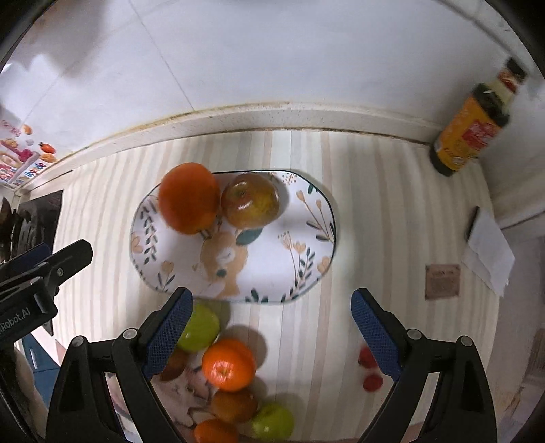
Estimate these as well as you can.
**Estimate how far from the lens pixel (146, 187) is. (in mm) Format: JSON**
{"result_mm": 305}

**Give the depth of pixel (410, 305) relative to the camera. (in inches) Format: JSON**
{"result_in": 8.8}

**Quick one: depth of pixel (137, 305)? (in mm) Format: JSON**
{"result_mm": 263}

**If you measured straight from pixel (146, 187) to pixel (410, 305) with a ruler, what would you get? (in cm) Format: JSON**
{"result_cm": 43.8}

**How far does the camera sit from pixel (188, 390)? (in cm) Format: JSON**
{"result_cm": 22.7}

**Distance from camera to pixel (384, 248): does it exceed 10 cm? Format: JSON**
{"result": true}

